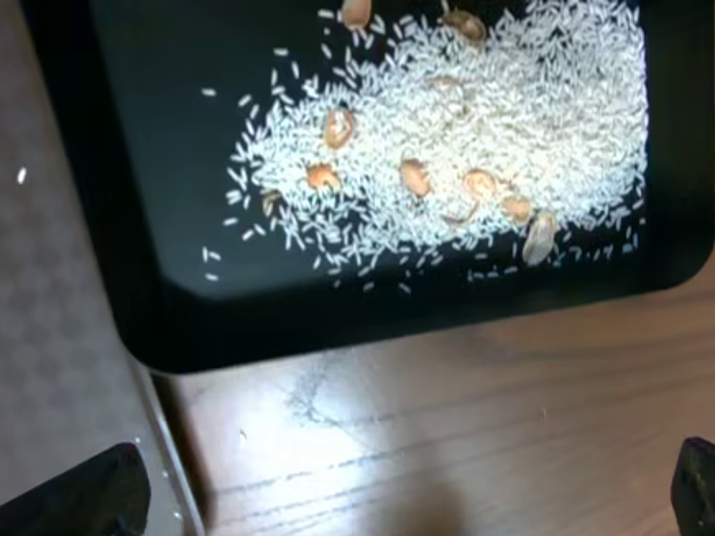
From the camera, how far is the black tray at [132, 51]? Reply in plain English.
In this image, the depth of the black tray is roughly 23.8 cm.

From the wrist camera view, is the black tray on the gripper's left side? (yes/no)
Yes.

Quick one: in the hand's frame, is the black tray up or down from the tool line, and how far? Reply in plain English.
To bring the jaws onto the black tray vertically in the wrist view, the gripper should travel 7.1 cm up.

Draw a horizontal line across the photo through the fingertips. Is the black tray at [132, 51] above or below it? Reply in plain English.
In the photo, the black tray at [132, 51] is above the fingertips.

